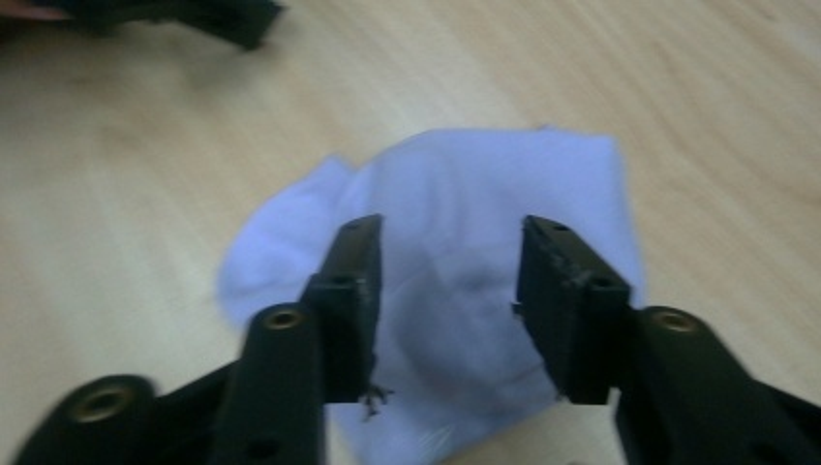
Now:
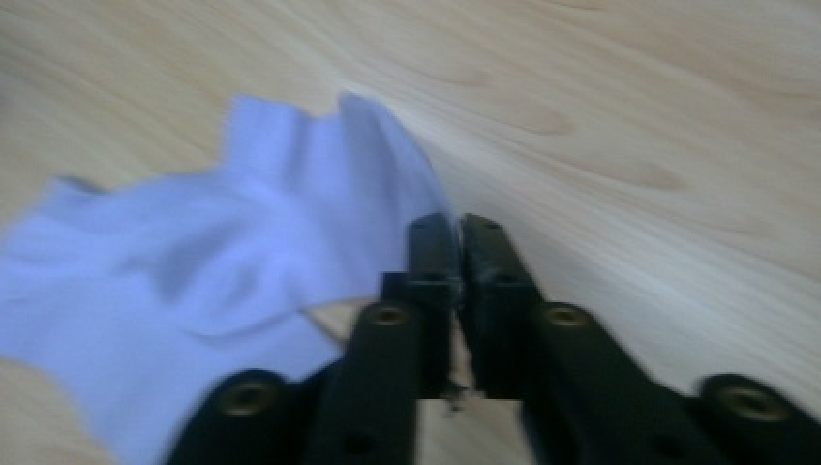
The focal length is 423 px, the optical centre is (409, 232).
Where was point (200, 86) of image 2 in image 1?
[507, 101]
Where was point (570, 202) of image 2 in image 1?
out of view
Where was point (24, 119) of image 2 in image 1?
[310, 69]
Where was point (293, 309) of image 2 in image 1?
hidden
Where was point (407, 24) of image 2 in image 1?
[736, 113]
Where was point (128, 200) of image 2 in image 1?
[417, 201]
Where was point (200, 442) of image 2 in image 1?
on the gripper
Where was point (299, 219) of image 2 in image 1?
hidden
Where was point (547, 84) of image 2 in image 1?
out of view
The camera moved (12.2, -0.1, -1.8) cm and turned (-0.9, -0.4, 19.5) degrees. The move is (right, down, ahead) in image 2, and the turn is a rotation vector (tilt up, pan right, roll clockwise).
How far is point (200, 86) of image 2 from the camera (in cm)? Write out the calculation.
Same point in image 1: (507, 101)
Lens distortion: small
With the camera's turn undone = (507, 101) rotated by (0.9, 0.4, -19.5) degrees = (460, 68)
Shift in x = 460 − 200 = 260 px
Pixels from centre = 460 − 409 = 51 px
Depth = (focal length × move right − pixels from centre × move ahead) / shift = (423 × 12.2 − 51 × (-1.8)) / 260 = (5160.6 − (-91.8)) / 260 = 5252.4 / 260 = 20.2 cm
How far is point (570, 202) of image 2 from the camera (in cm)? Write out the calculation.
Same point in image 1: out of view, so can't triangulate
Depth ≈ 17.2 cm
